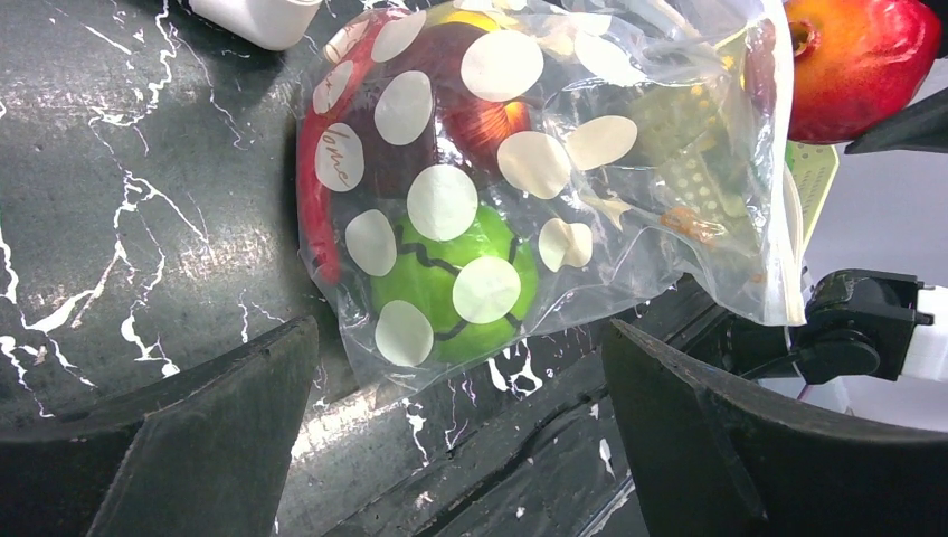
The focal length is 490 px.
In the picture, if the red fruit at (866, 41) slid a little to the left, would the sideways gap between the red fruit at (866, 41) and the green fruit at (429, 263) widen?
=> No.
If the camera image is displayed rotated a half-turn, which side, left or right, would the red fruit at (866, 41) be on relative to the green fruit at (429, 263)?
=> Left.
